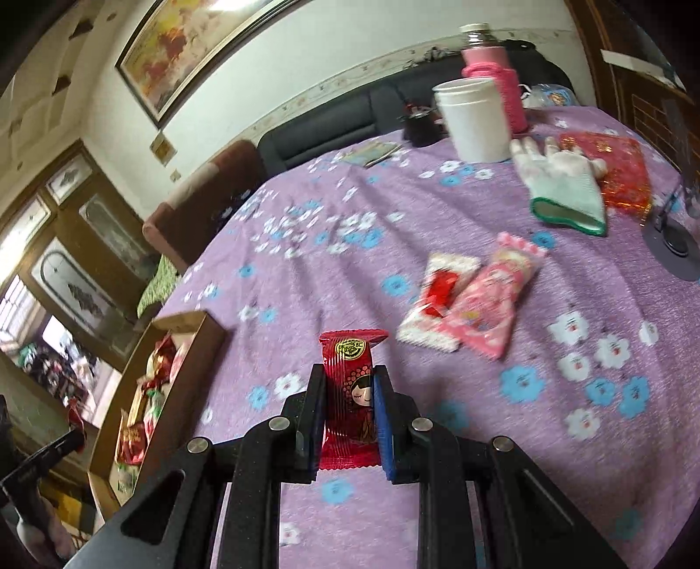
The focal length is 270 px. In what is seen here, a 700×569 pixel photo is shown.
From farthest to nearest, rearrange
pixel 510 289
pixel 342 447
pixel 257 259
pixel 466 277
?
pixel 257 259, pixel 466 277, pixel 510 289, pixel 342 447

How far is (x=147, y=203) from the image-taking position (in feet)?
7.875

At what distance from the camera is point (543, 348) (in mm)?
125

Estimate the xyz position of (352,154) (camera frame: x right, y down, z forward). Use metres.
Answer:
(0.014, -0.300, 0.489)

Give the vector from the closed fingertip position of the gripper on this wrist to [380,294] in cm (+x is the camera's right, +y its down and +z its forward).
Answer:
(2.6, -4.2, 8.4)

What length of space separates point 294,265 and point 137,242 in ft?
10.899

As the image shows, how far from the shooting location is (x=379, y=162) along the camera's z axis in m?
0.407

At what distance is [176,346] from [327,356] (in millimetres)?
323

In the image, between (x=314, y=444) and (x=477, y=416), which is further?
(x=477, y=416)

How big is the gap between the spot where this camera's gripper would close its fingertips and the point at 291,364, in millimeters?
97

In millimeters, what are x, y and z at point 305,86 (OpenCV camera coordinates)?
(-249, -1313, 1232)

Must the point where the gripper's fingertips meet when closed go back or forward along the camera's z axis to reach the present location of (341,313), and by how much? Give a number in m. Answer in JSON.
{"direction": "forward", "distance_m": 0.092}

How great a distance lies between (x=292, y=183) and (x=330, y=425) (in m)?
0.564

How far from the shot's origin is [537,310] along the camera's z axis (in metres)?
0.141

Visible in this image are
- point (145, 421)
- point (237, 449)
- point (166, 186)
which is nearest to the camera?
point (237, 449)

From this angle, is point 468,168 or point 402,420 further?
point 468,168

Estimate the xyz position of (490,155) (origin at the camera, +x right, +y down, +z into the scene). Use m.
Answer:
(0.172, -0.175, 0.252)

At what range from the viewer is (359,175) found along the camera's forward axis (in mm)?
398

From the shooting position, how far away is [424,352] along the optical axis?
0.542 feet

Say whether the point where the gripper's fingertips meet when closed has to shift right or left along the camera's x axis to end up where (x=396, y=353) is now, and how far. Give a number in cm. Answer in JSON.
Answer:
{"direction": "right", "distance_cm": 3.2}

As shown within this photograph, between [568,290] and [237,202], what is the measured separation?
156.9 cm

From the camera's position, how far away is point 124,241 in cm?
230.9

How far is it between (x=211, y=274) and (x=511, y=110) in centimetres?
55.3

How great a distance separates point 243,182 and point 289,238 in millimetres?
1464

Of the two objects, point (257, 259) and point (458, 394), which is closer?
point (458, 394)

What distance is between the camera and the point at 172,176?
202.2 cm

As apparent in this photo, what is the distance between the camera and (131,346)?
231.0cm
